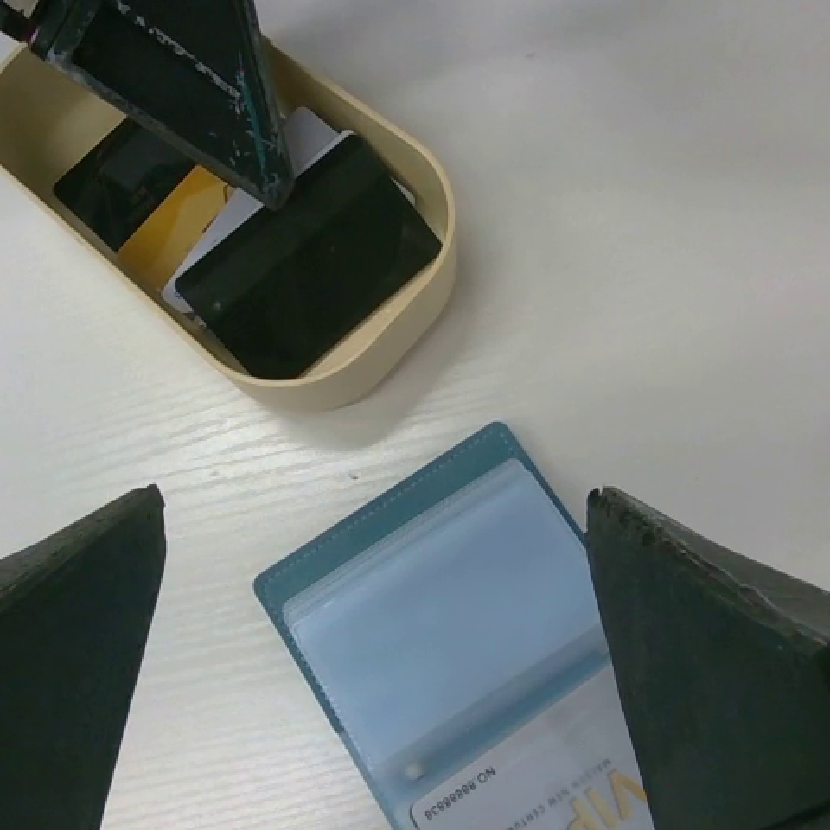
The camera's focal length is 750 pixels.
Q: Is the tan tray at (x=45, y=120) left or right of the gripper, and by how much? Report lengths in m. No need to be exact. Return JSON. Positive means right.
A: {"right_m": -0.14}
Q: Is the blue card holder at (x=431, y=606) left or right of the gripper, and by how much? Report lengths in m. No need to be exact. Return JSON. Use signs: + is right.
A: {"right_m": 0.02}
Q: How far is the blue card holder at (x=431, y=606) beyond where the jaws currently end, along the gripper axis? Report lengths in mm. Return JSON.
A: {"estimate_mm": 24}
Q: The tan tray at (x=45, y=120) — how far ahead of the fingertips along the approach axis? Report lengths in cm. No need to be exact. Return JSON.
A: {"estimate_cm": 21}
